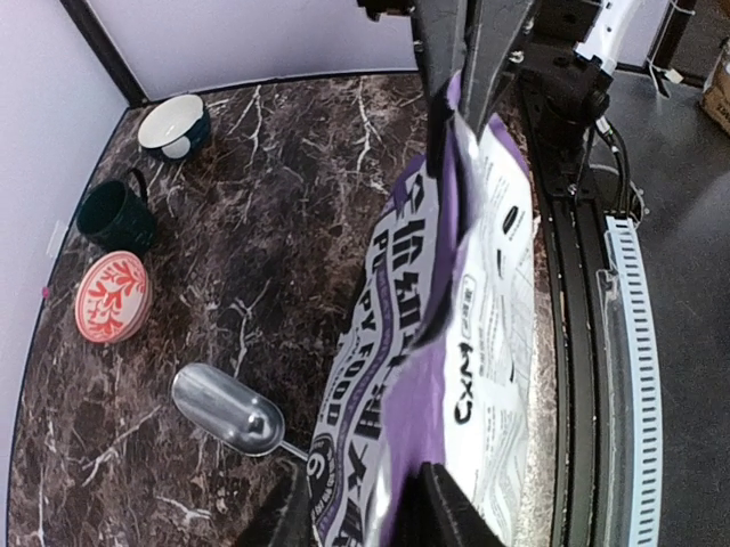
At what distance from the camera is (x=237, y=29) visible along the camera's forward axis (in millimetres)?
564

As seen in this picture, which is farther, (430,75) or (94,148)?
(94,148)

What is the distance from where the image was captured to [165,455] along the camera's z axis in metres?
0.368

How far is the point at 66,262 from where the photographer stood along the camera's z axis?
19.81 inches

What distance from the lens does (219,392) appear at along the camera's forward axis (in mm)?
337

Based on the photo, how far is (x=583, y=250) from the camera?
0.396m

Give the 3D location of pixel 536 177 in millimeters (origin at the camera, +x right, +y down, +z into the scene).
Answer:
(226, -123, 443)

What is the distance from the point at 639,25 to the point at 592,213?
0.390 m

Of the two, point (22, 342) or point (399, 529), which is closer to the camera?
point (399, 529)

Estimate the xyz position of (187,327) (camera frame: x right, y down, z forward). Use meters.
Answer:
(-0.196, 0.061, 0.428)

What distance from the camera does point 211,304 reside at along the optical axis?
43.5 cm

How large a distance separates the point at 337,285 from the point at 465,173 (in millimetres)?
331

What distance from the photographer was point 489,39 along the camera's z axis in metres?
0.099

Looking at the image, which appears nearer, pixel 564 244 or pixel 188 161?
pixel 564 244

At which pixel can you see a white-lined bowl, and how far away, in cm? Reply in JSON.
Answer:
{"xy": [175, 124], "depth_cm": 50.1}

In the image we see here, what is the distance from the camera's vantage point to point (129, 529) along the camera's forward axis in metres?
0.333

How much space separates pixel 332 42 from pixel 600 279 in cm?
55.4

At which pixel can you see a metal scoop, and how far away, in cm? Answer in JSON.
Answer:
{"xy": [229, 411], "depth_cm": 33.4}

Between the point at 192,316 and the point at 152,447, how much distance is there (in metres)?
0.162
